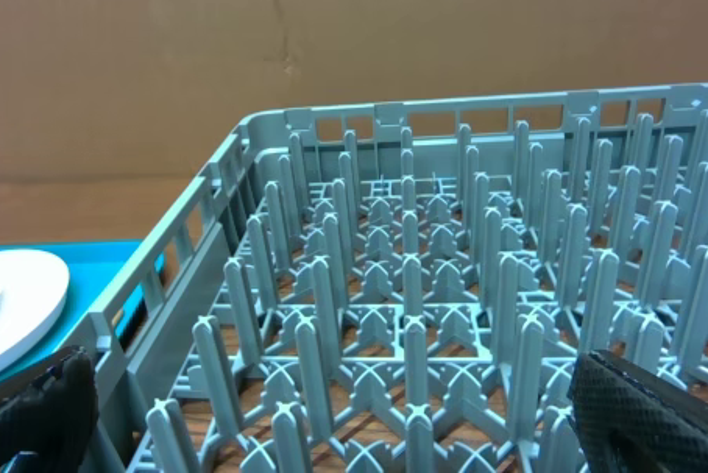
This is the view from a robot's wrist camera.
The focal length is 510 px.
Q: how far are the fingertips from the white plate at (31, 270)? Give it in millimetres. 419 mm
